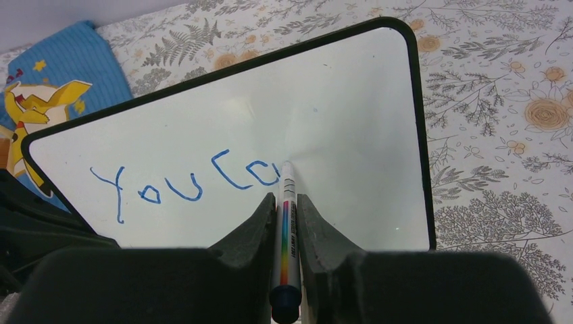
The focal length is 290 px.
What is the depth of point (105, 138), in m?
0.219
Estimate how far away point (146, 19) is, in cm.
57.6
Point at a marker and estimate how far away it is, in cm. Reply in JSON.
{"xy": [285, 296], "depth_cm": 8.3}
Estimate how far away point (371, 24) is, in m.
0.171
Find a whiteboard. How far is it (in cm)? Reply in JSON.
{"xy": [169, 160], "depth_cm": 22.4}
